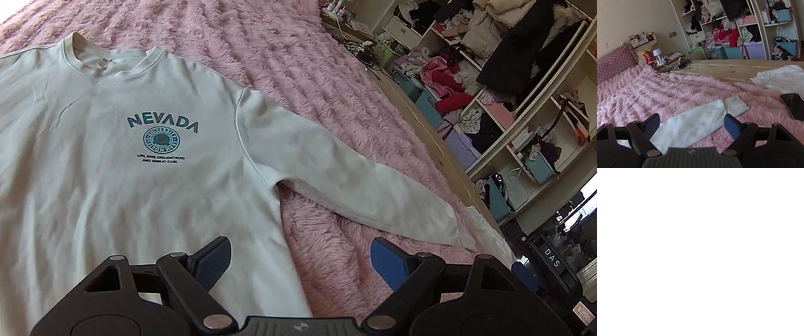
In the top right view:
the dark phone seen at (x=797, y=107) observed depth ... 11.6 in
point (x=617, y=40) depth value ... 73.5 in
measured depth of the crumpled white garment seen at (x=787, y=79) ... 18.6 in
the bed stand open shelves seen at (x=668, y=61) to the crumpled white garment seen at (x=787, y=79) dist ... 53.7 in
